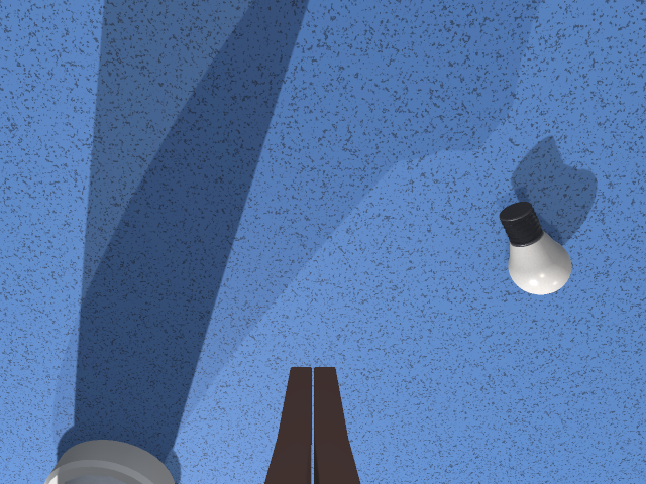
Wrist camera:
- Which is nearer the fingertip pads, the bulb or the point at <506, 378>?
- the bulb
- Determine whether the point at <407, 221> is within 6.1 cm of the end-effector fingertips.
- no
- Please say if the point at <74, 232> is on the left or right of the tool.
- left
- how far forward along the approach axis is the point at <74, 232> relative to the finger tips
- approximately 13.5 cm
